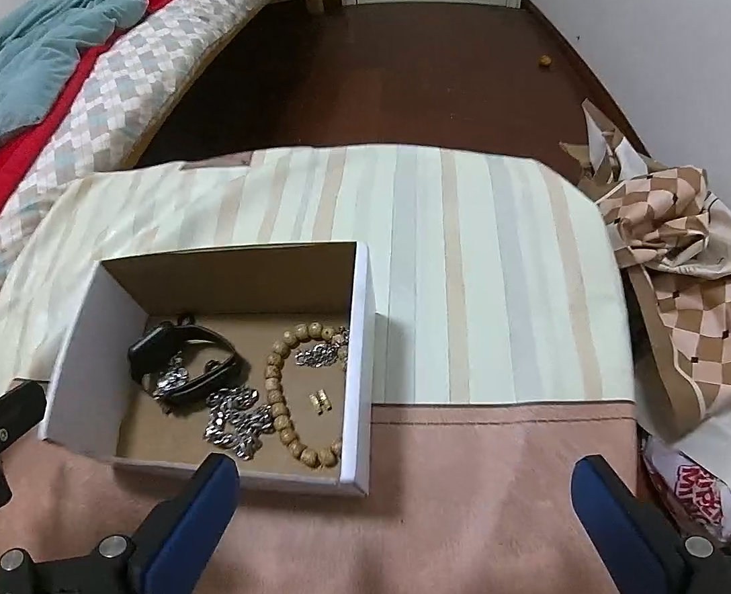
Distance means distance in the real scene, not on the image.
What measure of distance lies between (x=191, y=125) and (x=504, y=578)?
145.9cm

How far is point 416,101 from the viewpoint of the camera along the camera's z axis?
118.3 cm

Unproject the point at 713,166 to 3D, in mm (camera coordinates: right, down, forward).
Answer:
(729, -311, 624)

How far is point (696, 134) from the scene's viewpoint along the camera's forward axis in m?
0.667

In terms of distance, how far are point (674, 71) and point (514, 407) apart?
1.030 m

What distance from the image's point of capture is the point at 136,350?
0.231 metres

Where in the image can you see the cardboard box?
(364, 356)

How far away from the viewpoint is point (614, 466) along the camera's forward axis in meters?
0.197

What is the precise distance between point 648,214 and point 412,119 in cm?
79.3

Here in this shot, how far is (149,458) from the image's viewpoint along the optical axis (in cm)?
22.7

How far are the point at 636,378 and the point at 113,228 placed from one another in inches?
29.92

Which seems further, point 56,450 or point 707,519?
point 707,519

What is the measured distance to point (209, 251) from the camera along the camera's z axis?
0.220 m

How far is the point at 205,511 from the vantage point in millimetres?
86

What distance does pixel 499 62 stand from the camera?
132.4cm

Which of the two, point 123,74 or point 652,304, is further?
point 123,74

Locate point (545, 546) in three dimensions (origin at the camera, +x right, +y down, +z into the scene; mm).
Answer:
(96, 134, 179)

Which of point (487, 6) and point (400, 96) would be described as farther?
point (487, 6)
